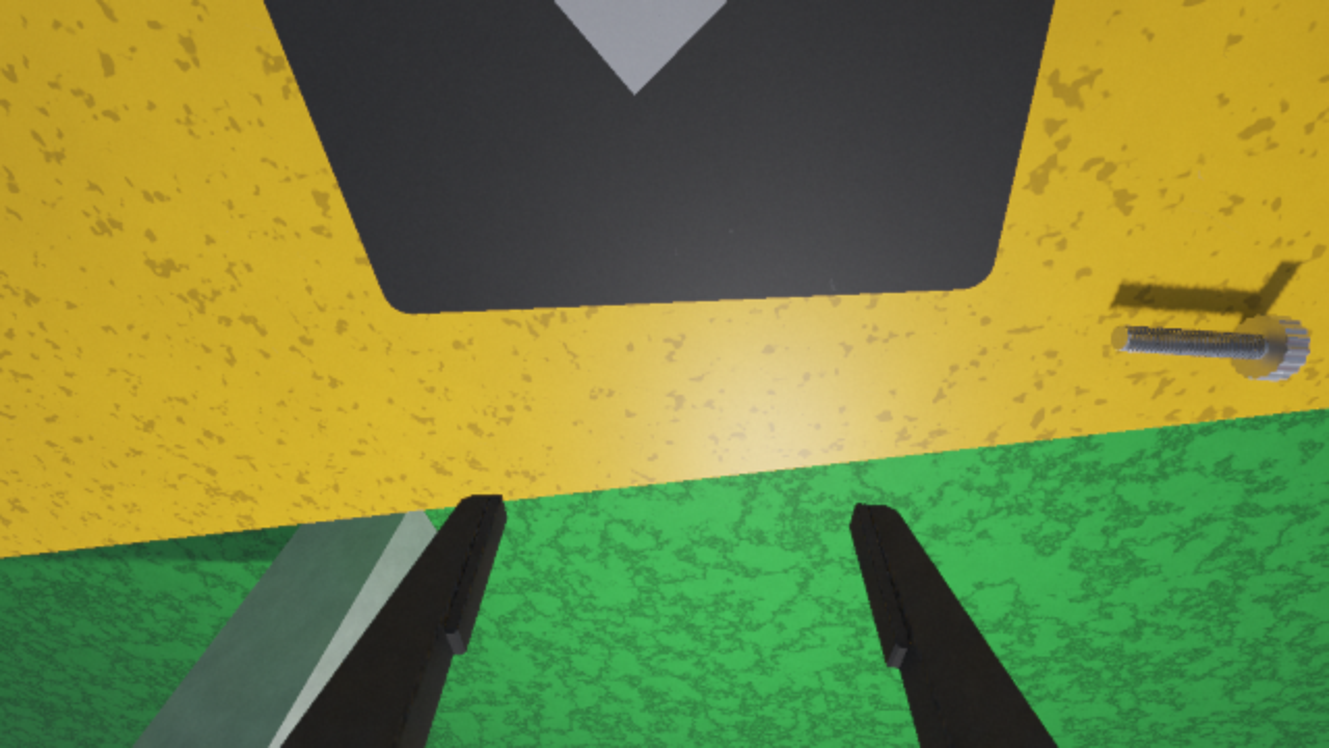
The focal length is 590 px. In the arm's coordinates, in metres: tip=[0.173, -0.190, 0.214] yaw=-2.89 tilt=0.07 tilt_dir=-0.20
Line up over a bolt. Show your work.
Bolt: pixel (1249, 350)
Spot straight below the gripper: (707, 206)
Error right in the image: about 0.237 m
Error up in the image: about -0.047 m
Image right, in the arm's axes = (cos(yaw), sin(yaw)) = (cos(-2.89), sin(-2.89)) = (-0.969, -0.249)
Image up, in the arm's axes = (-sin(yaw), cos(yaw)) = (0.249, -0.969)
Move = error right * image right + error up * image up = 0.237 * (-0.969, -0.249) + (-0.047) * (0.249, -0.969) = (-0.241, -0.013) m
Target = tip + move = (0.173, -0.190) + (-0.241, -0.013) = (-0.068, -0.203) m
Length of the move = sqrt((-0.241)^2 + (-0.013)^2) = 0.241 m
Lined up before the move (within 0.02 m)? 0.241 >= 0.02, so no
